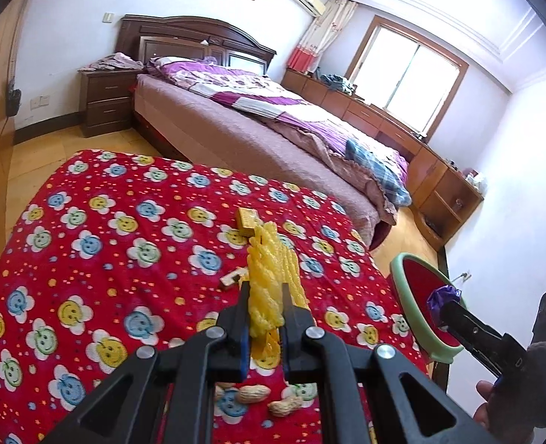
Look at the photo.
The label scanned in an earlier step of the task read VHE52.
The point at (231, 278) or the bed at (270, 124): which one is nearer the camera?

the point at (231, 278)

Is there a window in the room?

Yes, there is a window on the wall beyond the bed.

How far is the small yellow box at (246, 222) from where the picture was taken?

0.310 metres

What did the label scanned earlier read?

The label scanned earlier read VHE52.

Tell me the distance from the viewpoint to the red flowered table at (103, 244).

0.210 metres

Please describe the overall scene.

The photo shows a bedroom with a wooden bed, a nightstand and a long wooden cabinet beneath a window. In the foreground, a surface covered with a red floral cloth holds several small tan and brown items, and a yellow object hangs between black gripper parts. A round green container with a red interior stands to the right.

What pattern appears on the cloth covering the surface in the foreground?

The cloth has a floral pattern with small dots scattered between the flowers.

